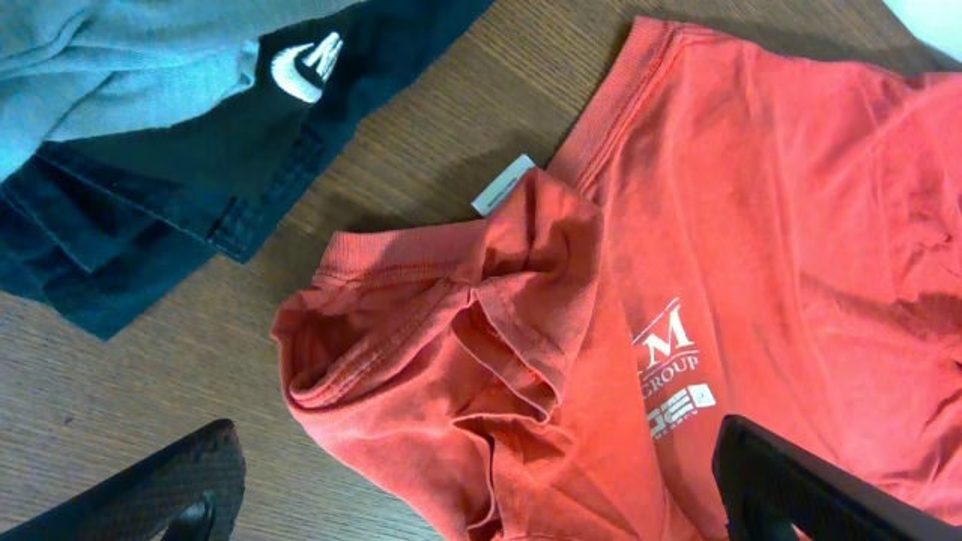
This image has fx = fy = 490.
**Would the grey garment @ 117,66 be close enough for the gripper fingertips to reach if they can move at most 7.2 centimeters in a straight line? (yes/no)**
No.

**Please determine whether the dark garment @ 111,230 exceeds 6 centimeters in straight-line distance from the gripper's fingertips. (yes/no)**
Yes.

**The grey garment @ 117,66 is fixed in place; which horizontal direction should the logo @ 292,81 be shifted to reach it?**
left

